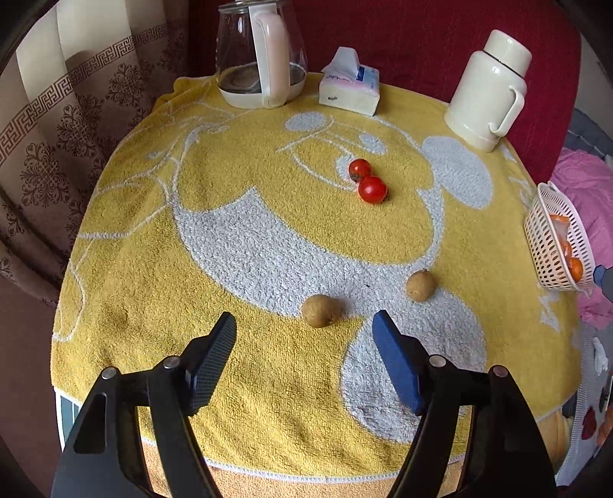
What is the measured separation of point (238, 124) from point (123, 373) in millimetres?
329

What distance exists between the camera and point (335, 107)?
32.4cm

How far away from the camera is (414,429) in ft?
0.44

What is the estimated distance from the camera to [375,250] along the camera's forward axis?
0.21 metres

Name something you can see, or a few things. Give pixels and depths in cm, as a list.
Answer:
- yellow towel (238,161): 25.3 cm

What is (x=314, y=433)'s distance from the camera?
137mm

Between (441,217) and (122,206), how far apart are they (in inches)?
14.94

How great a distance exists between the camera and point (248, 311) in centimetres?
18.2

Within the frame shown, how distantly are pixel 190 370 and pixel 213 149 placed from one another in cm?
26.8

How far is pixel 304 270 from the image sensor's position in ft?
0.66

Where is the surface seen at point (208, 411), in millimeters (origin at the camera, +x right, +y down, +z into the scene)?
(-73, 122, 138)

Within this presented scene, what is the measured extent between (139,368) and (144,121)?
0.35 m

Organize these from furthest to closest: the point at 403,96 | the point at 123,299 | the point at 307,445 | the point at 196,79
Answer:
1. the point at 403,96
2. the point at 196,79
3. the point at 123,299
4. the point at 307,445

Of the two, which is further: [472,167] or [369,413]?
[472,167]

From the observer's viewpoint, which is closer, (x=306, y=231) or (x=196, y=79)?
(x=306, y=231)

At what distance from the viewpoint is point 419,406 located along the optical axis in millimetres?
57

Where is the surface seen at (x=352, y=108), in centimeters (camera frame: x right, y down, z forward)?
(7.6, -22.7, 31.6)

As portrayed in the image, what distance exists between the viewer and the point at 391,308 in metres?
0.19
